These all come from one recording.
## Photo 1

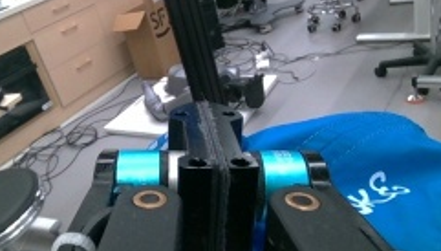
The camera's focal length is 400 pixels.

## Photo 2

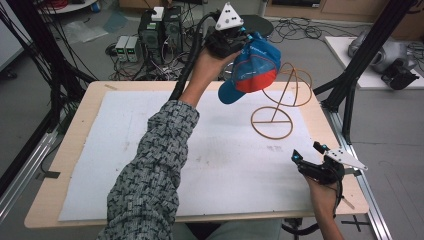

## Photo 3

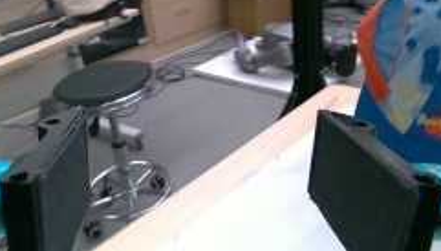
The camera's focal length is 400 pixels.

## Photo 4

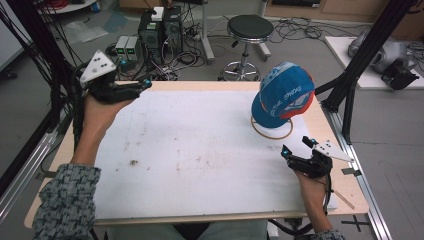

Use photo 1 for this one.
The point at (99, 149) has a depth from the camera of 2.2m.
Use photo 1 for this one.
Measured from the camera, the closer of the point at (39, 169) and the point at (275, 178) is the point at (275, 178).
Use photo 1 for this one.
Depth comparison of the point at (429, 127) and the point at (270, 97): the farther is the point at (270, 97).
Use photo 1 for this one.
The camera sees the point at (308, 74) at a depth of 2.4m.
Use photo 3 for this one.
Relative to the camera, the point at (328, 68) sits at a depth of 2.3m.
